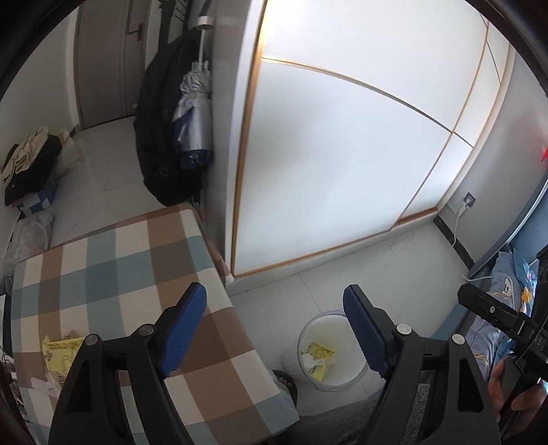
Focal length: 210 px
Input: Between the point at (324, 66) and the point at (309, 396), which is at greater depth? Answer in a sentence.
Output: It would be the point at (309, 396).
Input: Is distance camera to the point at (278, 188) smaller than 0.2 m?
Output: no
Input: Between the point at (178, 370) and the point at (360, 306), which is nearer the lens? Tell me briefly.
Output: Should be the point at (360, 306).
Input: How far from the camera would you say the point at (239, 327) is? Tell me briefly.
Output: About 0.245 m.
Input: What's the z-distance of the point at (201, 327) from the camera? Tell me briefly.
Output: 0.236 m.
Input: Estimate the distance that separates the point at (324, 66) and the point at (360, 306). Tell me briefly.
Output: About 0.327 m apart.
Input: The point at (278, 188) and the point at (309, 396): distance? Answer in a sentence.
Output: That's roughly 0.624 m.
